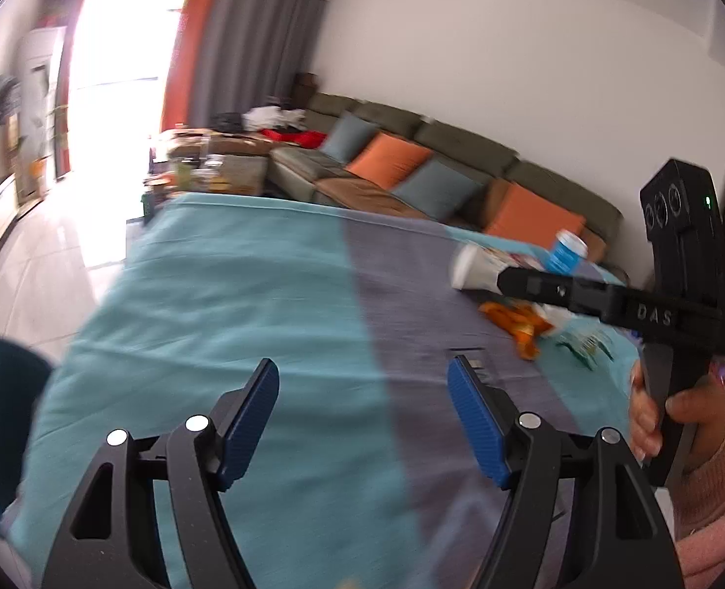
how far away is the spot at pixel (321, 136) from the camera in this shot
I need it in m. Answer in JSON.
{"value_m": 2.094}
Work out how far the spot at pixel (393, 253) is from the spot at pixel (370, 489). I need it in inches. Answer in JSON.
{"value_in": 10.3}
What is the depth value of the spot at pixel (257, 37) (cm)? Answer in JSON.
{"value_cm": 207.2}
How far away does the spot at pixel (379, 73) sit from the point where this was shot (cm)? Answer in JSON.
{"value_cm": 196.7}
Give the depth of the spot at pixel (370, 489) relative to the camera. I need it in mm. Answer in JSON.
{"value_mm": 136}
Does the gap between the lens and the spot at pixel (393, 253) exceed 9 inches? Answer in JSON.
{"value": true}
